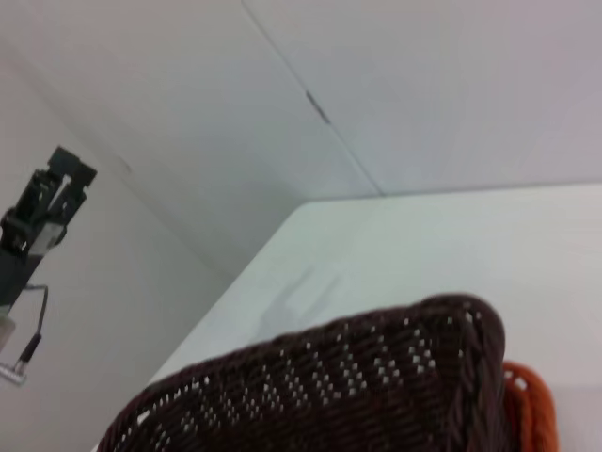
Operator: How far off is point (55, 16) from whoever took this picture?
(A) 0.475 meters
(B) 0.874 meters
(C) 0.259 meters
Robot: B
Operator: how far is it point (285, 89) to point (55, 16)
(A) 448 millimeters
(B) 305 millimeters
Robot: A
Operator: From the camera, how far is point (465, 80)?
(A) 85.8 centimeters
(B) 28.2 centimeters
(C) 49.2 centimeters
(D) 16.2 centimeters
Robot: C
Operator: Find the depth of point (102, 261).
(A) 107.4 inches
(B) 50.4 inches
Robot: B
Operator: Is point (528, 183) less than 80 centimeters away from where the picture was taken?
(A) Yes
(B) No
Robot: A
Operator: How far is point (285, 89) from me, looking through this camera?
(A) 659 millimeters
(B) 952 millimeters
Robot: A
